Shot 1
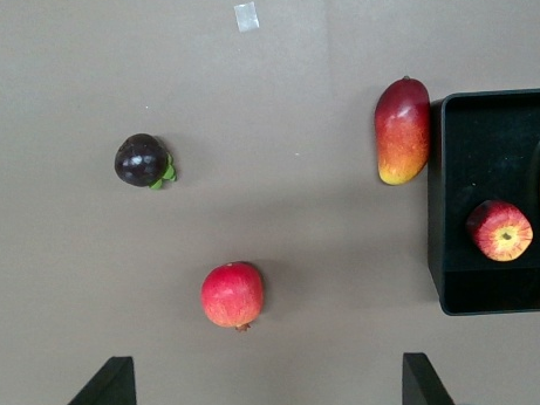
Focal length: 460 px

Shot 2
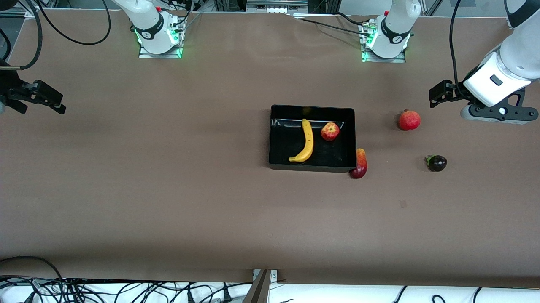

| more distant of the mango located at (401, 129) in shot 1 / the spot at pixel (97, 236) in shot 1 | the spot at pixel (97, 236) in shot 1 |
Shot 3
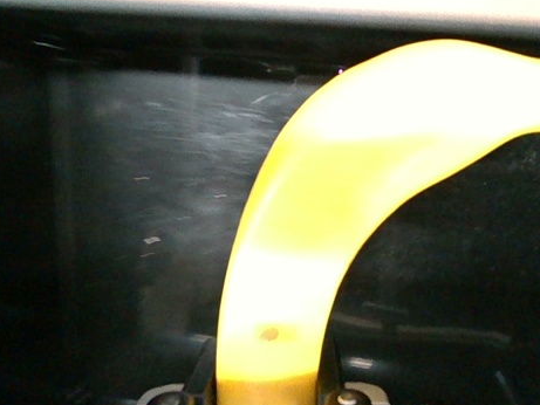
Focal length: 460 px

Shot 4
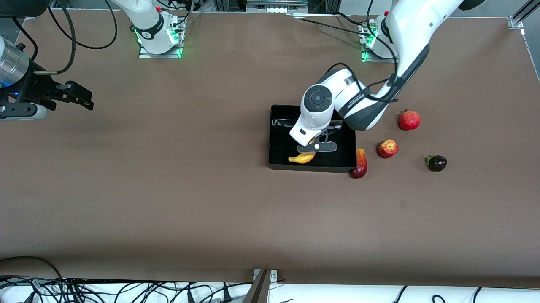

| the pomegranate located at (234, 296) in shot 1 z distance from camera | 54.4 centimeters |
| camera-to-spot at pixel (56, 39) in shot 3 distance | 21.8 centimeters |
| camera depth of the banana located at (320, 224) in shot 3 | 11.8 centimeters |
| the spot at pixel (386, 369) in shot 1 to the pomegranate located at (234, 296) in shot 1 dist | 24.8 centimeters |
